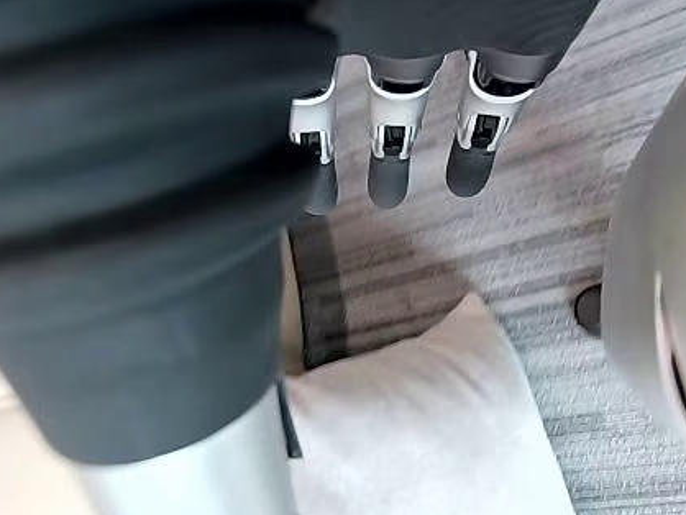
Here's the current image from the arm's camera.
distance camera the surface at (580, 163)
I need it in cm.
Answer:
51.9cm
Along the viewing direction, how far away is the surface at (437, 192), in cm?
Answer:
59.1cm
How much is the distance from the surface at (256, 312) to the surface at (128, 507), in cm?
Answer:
3.1cm
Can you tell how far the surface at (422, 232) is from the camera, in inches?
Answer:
23.5in
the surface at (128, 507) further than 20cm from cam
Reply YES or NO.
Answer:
NO
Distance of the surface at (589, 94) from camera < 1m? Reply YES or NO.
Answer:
YES
